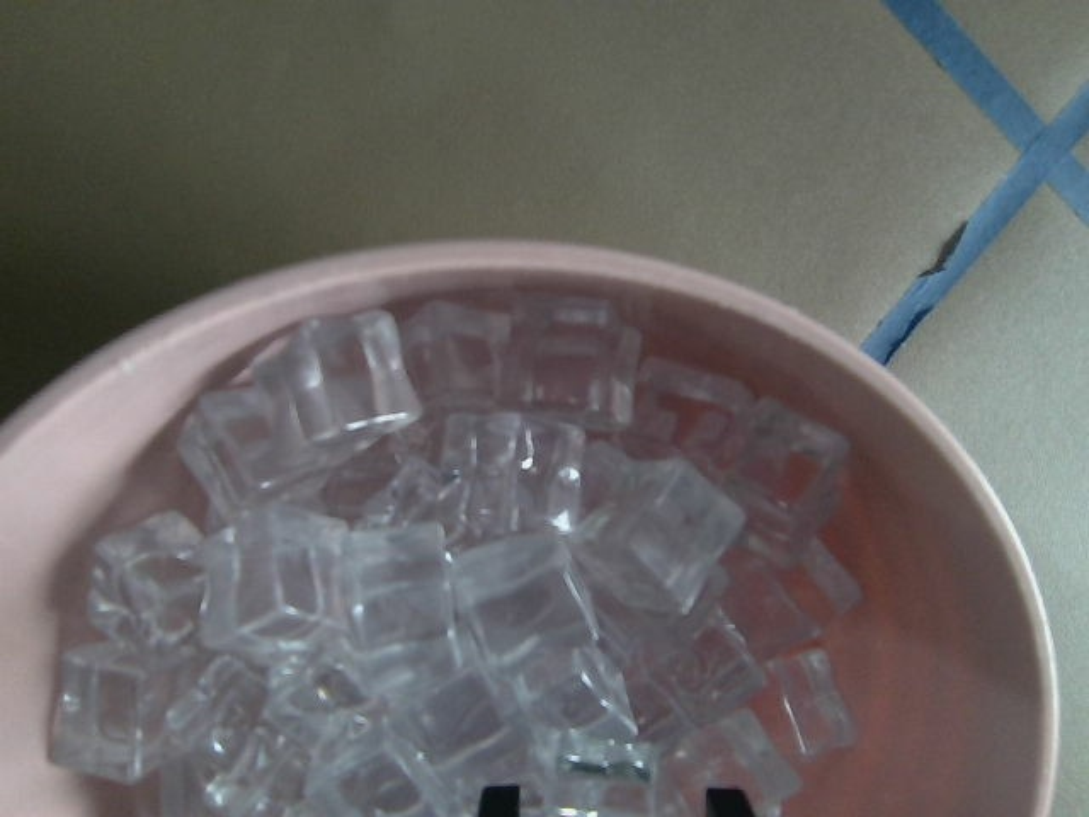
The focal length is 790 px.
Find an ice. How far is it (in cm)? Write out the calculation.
Position in the image: (145, 594)
Opposite edges: (146, 519), (146, 647)
Apparent size = 647 − 519 = 128 px
Physical size ≈ 2.6 cm
Depth = focal length × physical size / apparent size = 790 × 2.6 / 128 = 16.0 cm
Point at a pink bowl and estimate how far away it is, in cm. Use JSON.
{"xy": [943, 656], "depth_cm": 15.7}
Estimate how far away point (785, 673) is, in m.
0.187
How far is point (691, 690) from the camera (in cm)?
17.7
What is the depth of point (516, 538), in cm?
15.7
